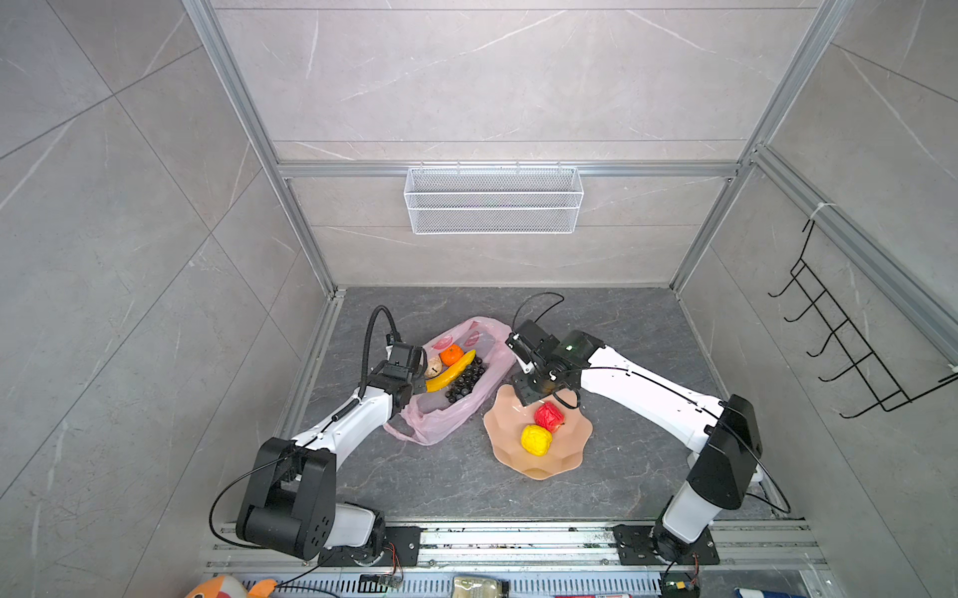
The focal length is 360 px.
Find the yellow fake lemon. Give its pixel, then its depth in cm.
(534, 437), 83.8 cm
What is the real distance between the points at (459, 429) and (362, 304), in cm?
55.1
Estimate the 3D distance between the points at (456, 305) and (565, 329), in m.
0.353
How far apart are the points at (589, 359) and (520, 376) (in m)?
0.205
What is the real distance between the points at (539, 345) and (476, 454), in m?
0.396
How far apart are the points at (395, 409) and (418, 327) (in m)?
0.496
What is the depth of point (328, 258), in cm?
118.8
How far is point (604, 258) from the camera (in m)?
1.189
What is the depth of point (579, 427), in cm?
88.5
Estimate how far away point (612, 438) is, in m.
0.907
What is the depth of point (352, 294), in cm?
122.2
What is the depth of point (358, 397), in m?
0.567
